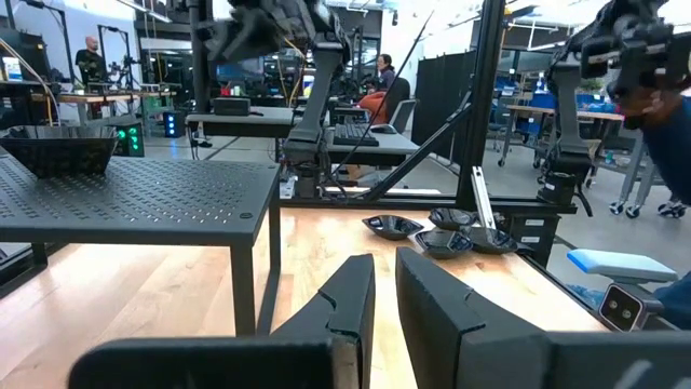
<question>What's the as-the-crow-flies distance from pixel 569,314 to pixel 228,187? (in metres) Just the number.</question>
<answer>0.426</answer>
<question>I need to know which is nearer the camera, pixel 273,185 or pixel 397,24.</question>
<answer>pixel 273,185</answer>
<question>Check whether the distance from the camera to pixel 221,284 exceeds 0.2 m. Reply YES or NO.</question>
<answer>YES.</answer>
